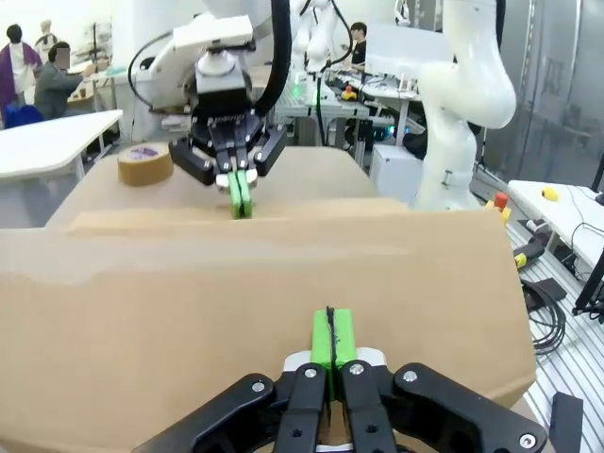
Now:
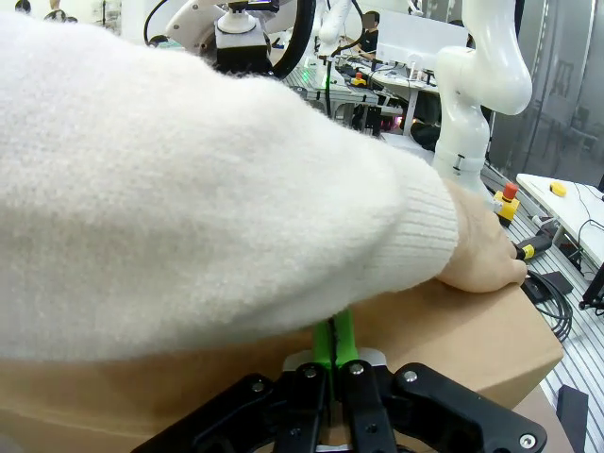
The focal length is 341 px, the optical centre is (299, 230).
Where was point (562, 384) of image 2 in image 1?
[557, 391]
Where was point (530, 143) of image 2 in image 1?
[524, 145]
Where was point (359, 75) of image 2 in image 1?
[349, 88]
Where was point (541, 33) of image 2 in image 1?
[528, 34]
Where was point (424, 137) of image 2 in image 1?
[416, 147]
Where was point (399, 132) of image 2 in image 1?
[392, 142]
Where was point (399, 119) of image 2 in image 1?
[392, 129]
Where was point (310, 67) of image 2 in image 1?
[300, 83]
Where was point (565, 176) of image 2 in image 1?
[559, 178]
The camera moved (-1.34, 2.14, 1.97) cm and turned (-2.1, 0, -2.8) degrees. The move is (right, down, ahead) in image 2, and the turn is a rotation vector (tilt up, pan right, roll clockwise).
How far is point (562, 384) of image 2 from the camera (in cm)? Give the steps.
Same point in image 1: (557, 391)
Lens distortion: too large to triangulate
Depth ≈ 39.3 cm
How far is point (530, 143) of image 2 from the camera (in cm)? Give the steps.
Same point in image 1: (524, 145)
Lens distortion: too large to triangulate
Depth ≈ 274.7 cm
